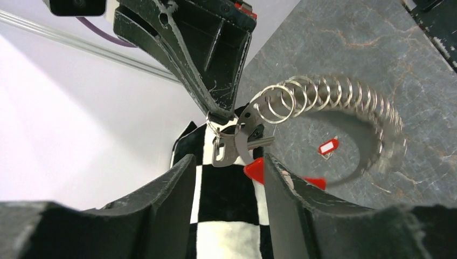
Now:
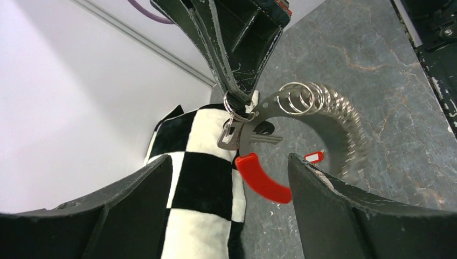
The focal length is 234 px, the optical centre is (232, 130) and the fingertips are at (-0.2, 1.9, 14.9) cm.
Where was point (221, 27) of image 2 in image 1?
[189, 48]
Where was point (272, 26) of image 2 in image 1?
[241, 33]
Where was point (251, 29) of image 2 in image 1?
[221, 42]
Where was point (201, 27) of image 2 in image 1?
[170, 52]
